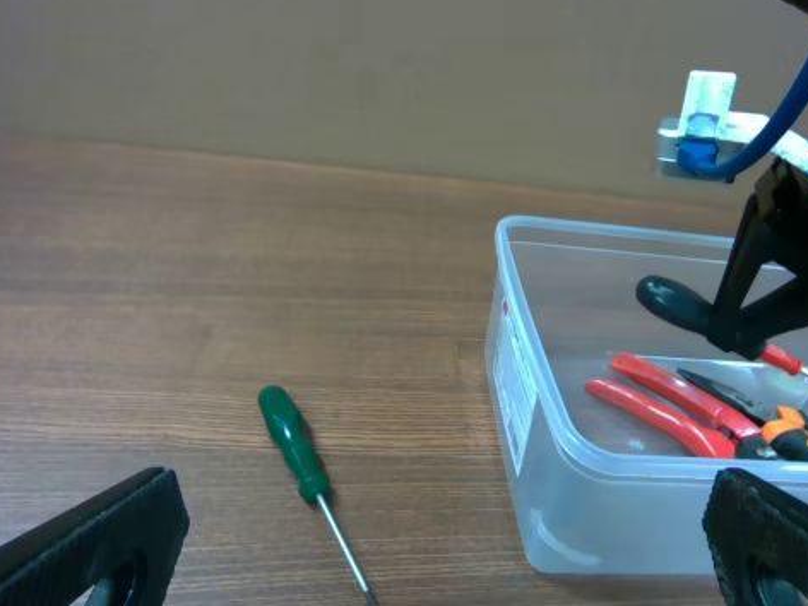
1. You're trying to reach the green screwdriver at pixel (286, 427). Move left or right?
left
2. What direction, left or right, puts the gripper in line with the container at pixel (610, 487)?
right
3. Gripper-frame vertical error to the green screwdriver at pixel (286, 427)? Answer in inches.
down by 4
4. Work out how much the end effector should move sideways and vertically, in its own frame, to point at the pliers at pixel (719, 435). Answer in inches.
right by 6; down by 6
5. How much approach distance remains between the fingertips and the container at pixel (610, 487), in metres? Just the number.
0.09
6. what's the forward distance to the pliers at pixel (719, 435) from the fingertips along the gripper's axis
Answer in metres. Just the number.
0.18
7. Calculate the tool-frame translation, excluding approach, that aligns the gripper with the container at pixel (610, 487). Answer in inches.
right by 2; down by 3
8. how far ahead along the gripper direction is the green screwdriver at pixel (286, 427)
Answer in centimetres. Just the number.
16
